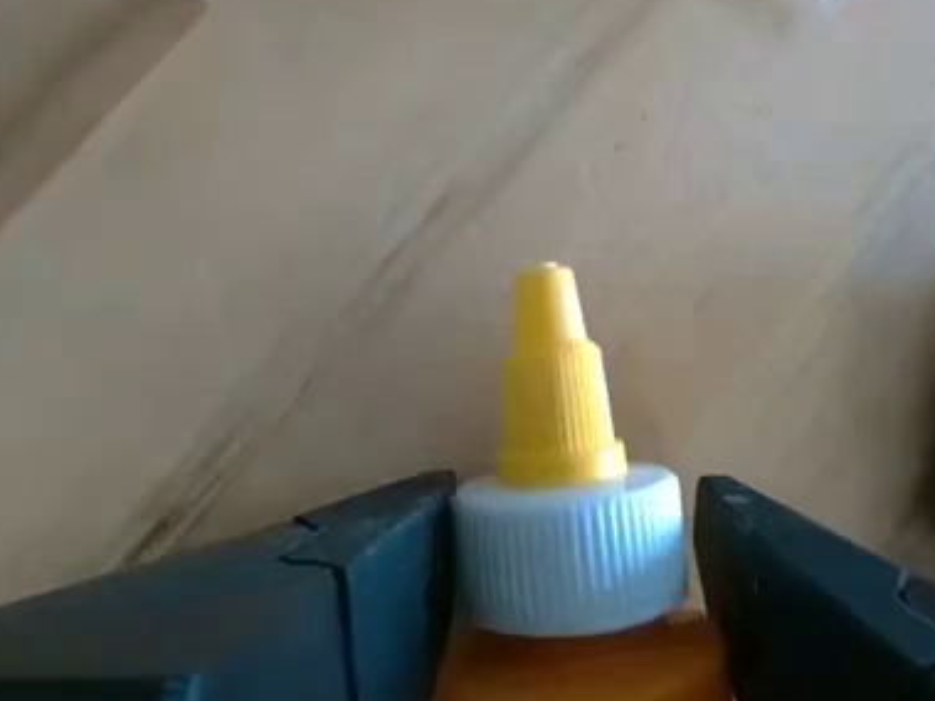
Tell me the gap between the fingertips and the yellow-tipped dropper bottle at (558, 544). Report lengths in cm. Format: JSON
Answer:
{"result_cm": 2.2}
